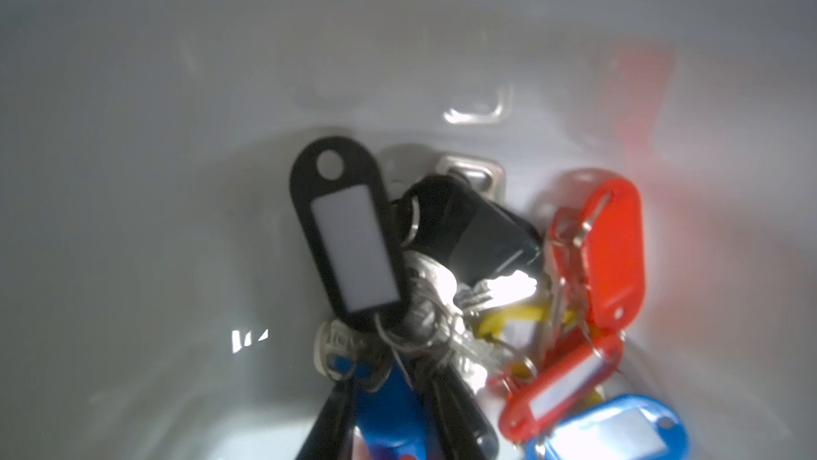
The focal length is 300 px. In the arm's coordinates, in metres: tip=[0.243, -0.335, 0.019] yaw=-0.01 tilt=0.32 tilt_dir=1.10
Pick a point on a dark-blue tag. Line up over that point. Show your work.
Dark-blue tag: at (387, 418)
Where the gripper would land: (399, 392)
Offset right in the image ≈ -0.005 m
Offset up in the image ≈ 0.001 m
Image right, in the arm's axes = (cos(yaw), sin(yaw)) = (cos(-0.01), sin(-0.01)) = (1.000, -0.010)
Image up, in the arm's axes = (-sin(yaw), cos(yaw)) = (0.010, 1.000)
Move = offset right * image right + offset up * image up = -0.005 * (1.000, -0.010) + 0.001 * (0.010, 1.000) = (-0.005, 0.001) m
Goal = tip + move = (0.243, -0.335) + (-0.005, 0.001) = (0.238, -0.334) m
Length of the move = sqrt((-0.005)^2 + 0.001^2) = 0.005 m
Lined up before the move (within 0.02 m)? 0.005 < 0.02, so yes
